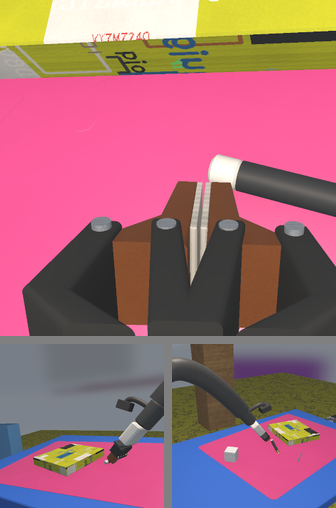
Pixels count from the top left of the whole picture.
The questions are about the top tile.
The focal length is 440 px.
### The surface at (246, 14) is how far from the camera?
14.5 centimetres

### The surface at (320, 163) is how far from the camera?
14.7 centimetres

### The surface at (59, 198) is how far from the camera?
17.1 centimetres

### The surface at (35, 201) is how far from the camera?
17.4 centimetres

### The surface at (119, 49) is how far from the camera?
16.3 centimetres

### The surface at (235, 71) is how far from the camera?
16.7 centimetres

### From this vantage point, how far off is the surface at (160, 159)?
16.5 centimetres

